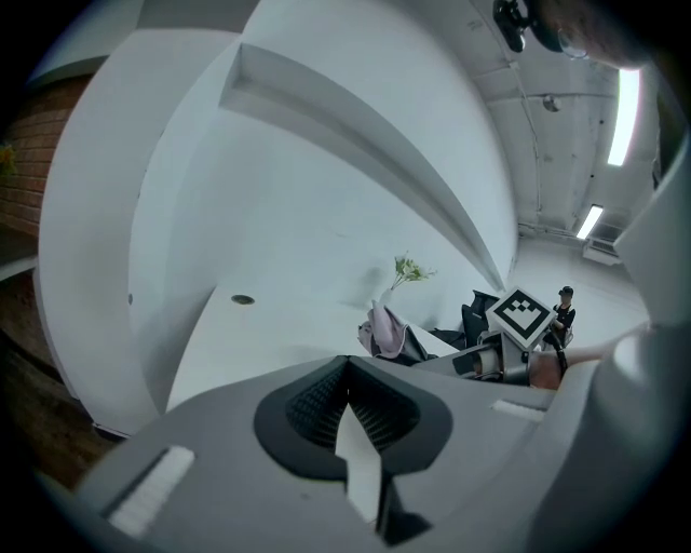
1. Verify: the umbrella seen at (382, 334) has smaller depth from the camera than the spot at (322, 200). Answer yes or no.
Yes
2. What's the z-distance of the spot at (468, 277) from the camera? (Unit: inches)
57.3 in
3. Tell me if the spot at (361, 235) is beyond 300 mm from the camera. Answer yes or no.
Yes
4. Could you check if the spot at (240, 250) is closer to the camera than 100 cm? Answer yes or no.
Yes
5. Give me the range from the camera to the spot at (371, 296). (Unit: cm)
81.1 cm
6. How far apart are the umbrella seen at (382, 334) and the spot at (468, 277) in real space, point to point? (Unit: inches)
68.5 in
